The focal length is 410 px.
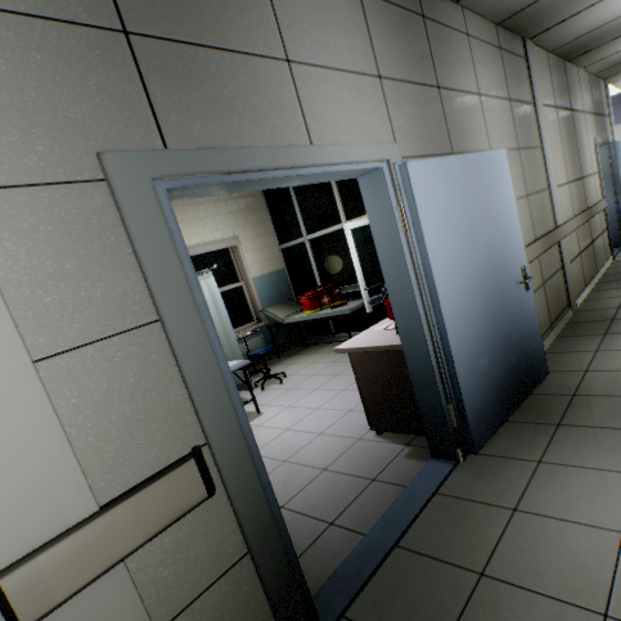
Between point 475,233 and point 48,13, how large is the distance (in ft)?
8.69

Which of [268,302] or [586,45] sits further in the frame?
[268,302]

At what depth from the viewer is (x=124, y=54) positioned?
4.97 ft

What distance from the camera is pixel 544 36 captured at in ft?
16.4

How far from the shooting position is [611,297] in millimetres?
5460

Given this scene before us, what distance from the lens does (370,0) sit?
268 centimetres

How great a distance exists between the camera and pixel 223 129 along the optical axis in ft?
5.80

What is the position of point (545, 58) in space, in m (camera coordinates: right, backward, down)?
(3.06, -5.54, -3.24)

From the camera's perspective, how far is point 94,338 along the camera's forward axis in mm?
1310

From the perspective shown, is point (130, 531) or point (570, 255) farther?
point (570, 255)

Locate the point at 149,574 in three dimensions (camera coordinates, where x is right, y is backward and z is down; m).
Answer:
(-0.53, -1.32, 0.88)

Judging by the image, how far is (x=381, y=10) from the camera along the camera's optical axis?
2756 mm

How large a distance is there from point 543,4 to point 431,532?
4.82 meters

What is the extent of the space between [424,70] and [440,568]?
10.6ft

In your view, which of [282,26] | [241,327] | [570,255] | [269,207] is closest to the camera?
[282,26]

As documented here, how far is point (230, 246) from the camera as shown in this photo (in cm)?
771

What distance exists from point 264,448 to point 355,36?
135 inches

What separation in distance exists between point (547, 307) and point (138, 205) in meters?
4.54

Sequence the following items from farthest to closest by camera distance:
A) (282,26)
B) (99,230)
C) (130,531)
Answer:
1. (282,26)
2. (99,230)
3. (130,531)

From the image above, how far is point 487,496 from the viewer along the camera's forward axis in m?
2.40

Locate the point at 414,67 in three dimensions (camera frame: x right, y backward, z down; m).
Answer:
(0.73, -2.99, -1.68)

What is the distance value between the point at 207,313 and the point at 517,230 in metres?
2.95
